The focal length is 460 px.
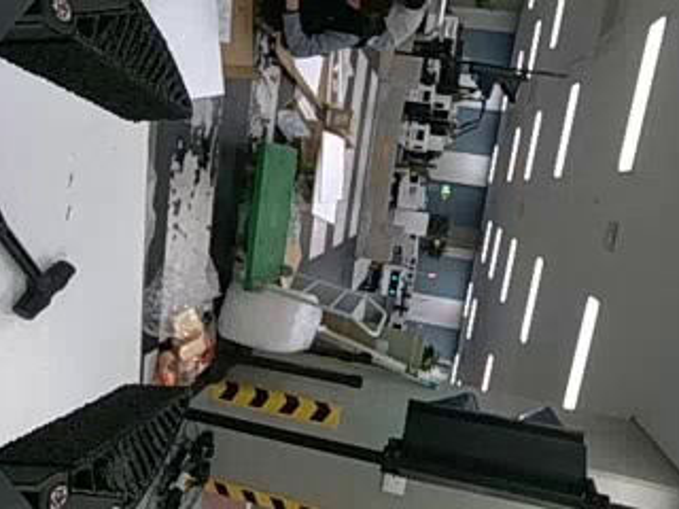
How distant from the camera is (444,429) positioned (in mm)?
1847

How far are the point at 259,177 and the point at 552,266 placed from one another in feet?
14.69

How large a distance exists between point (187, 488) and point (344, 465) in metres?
0.87

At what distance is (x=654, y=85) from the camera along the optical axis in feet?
11.83

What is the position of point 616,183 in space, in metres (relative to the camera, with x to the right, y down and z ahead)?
(2.543, -0.654, 4.073)

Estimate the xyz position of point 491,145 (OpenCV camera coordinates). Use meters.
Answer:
(3.901, -2.810, 11.602)

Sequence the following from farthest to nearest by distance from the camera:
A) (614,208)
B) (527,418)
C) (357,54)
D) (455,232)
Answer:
1. (455,232)
2. (357,54)
3. (614,208)
4. (527,418)

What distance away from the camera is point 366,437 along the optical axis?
2620 millimetres

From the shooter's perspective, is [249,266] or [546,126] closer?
[249,266]

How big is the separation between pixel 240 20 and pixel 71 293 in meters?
2.10

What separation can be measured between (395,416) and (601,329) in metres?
2.25

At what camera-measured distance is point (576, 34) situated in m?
6.37

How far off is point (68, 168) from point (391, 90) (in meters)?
6.90

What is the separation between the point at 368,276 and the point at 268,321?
18.378 feet

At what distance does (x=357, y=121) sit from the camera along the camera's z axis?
5333mm

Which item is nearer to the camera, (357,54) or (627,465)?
(627,465)

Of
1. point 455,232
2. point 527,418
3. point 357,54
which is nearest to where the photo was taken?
point 527,418

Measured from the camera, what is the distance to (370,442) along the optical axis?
2611 mm

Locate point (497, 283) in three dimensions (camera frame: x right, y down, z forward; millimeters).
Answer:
(3208, 581, 9172)

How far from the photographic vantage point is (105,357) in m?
0.65

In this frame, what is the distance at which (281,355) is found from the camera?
3027 mm

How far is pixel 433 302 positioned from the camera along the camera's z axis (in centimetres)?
1226.5

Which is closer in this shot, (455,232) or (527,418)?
(527,418)
